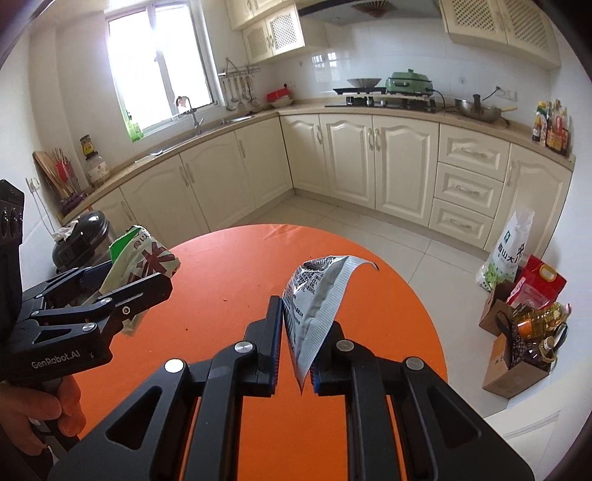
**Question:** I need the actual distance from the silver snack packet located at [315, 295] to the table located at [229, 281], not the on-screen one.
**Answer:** about 0.292 m

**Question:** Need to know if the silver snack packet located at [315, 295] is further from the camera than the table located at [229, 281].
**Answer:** no

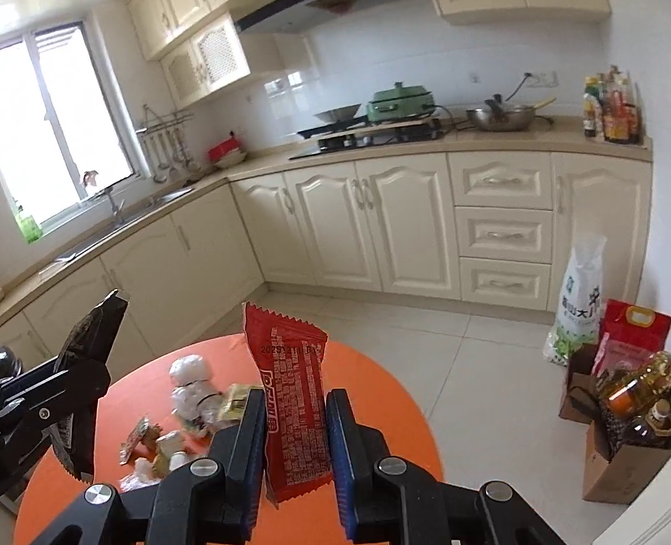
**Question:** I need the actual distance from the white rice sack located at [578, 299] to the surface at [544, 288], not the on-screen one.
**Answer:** about 0.349 m

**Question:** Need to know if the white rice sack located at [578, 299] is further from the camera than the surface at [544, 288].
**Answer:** no

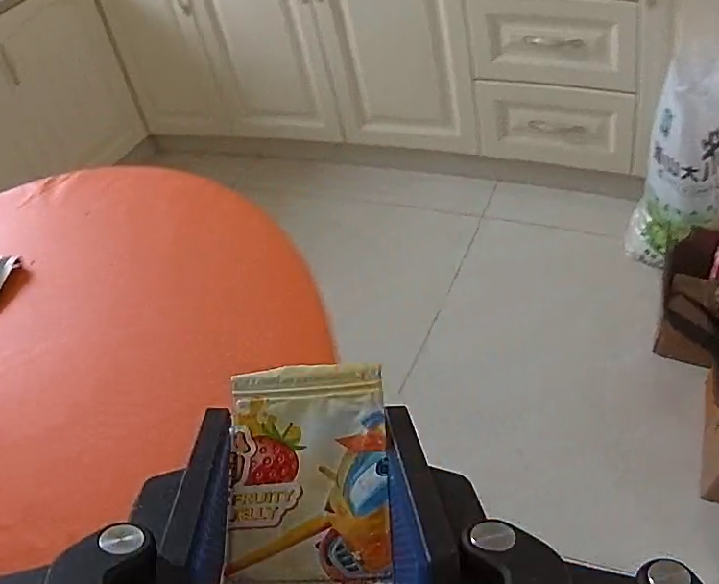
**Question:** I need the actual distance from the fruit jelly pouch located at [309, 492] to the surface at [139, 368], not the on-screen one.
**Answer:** about 0.236 m

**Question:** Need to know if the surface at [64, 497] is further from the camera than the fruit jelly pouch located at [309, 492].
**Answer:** yes

